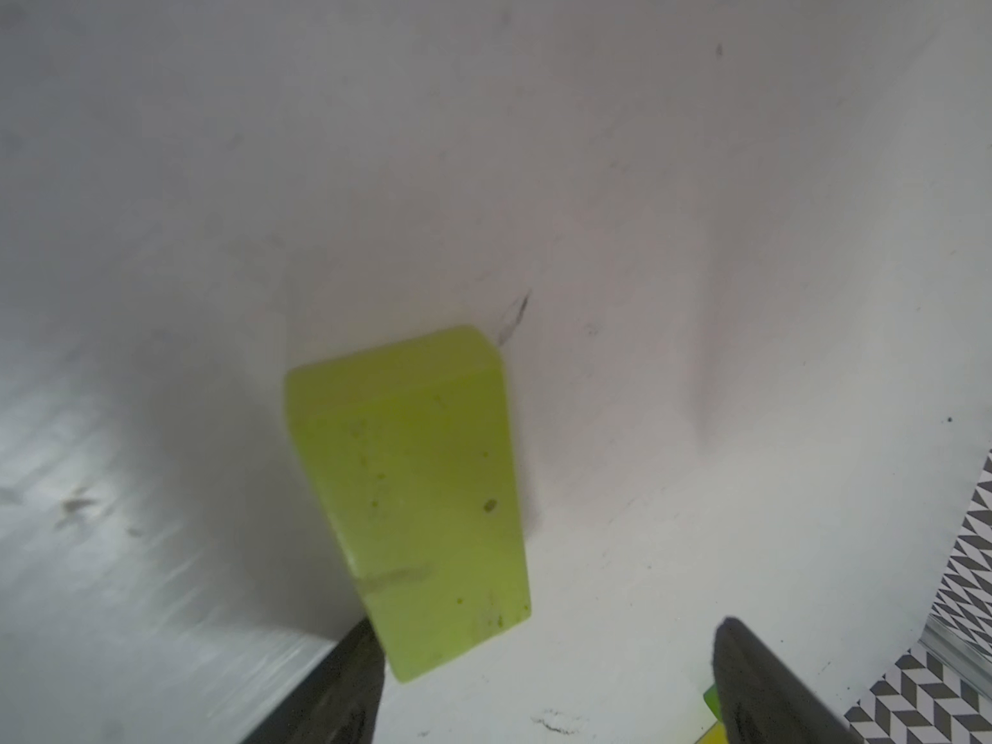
Looking at the image, how far left or right of the fingertips is the lime green block at (408, 494)? Give it in millimeters. A rough figure will do. Spell it out.
left eighteen millimetres
So how far away from us is the lime green block at (408, 494) in this picture? Give it in millimeters. A rough figure will do. Spell it out.
sixty-seven millimetres
